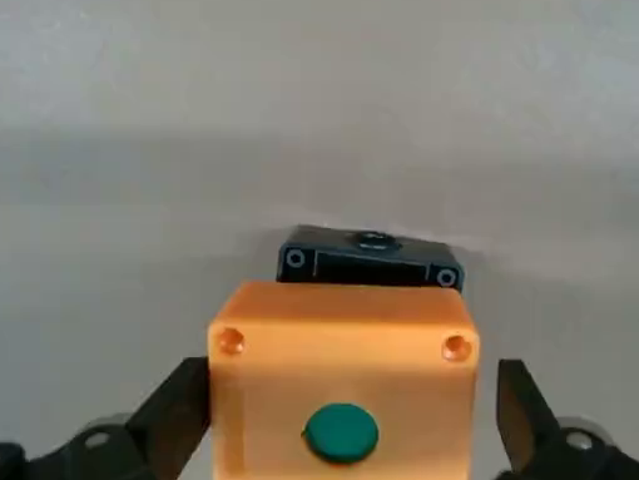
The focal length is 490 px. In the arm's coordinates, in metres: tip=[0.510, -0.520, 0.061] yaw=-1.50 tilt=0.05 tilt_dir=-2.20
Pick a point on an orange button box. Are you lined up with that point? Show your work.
Orange button box: at (345, 395)
Spot straight below the gripper: (357, 366)
Error right in the image ~ -0.003 m
Error up in the image ~ 0.003 m
Image right, in the arm's axes = (cos(yaw), sin(yaw)) = (cos(-1.50), sin(-1.50)) = (0.071, -0.997)
Image up, in the arm's axes = (-sin(yaw), cos(yaw)) = (0.997, 0.071)
Move = error right * image right + error up * image up = -0.003 * (0.071, -0.997) + 0.003 * (0.997, 0.071) = (0.003, 0.003) m
Target = tip + move = (0.510, -0.520) + (0.003, 0.003) = (0.513, -0.517) m
Length of the move = sqrt(0.003**2 + 0.003**2) = 0.004 m
Lined up (within 0.02 m)? 0.004 < 0.02, so yes
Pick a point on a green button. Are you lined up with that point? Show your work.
Green button: at (342, 434)
Spot straight below the gripper: (357, 366)
Error right in the image ~ -0.004 m
Error up in the image ~ -0.009 m
Image right, in the arm's axes = (cos(yaw), sin(yaw)) = (cos(-1.50), sin(-1.50)) = (0.071, -0.997)
Image up, in the arm's axes = (-sin(yaw), cos(yaw)) = (0.997, 0.071)
Move = error right * image right + error up * image up = -0.004 * (0.071, -0.997) + (-0.009) * (0.997, 0.071) = (-0.009, 0.003) m
Target = tip + move = (0.510, -0.520) + (-0.009, 0.003) = (0.501, -0.517) m
Length of the move = sqrt((-0.009)**2 + 0.003**2) = 0.009 m
Lined up (within 0.02 m)? 0.009 < 0.02, so yes
